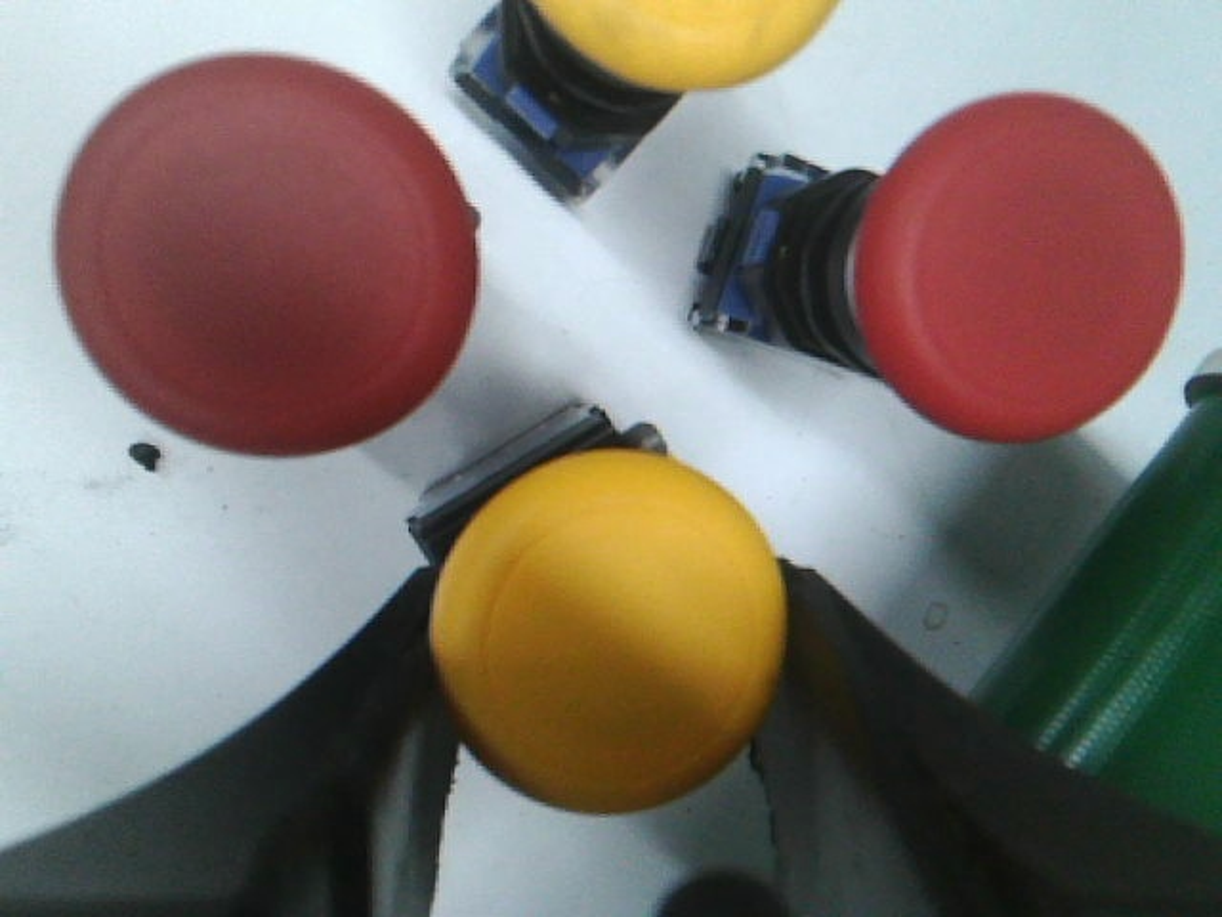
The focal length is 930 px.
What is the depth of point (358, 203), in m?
0.090
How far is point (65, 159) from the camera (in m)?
0.154
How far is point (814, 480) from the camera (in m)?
0.183
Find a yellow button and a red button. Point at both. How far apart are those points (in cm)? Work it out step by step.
Yellow button: pixel (606, 627), depth ≈ 9.8 cm
Red button: pixel (264, 253), depth ≈ 8.9 cm
Offset across the image ≈ 4.9 cm
Depth offset = 9.8 − 8.9 = 0.9 cm
Distance = √(offset across the image² + depth offset²) = √(4.9² + 0.9²) = 5.0 cm
